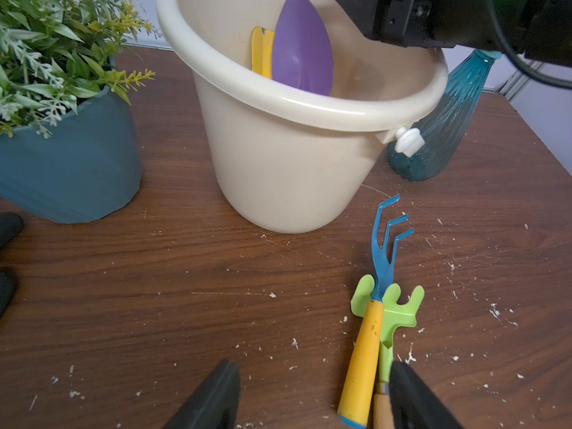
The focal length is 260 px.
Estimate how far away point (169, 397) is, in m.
0.205
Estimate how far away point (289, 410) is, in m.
0.219
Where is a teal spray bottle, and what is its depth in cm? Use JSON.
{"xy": [442, 119], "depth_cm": 33.9}
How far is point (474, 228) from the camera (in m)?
0.380
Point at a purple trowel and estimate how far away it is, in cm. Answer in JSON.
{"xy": [302, 51], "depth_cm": 26.2}
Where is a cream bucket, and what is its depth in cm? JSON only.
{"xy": [301, 107], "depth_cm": 14.2}
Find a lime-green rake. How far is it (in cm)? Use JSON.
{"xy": [399, 308], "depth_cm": 27.2}
